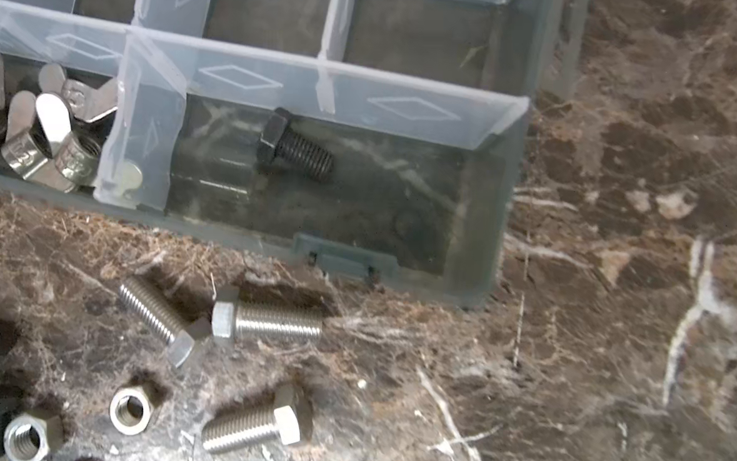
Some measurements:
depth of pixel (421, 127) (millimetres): 191
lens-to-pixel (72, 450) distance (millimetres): 189
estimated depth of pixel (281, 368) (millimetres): 199
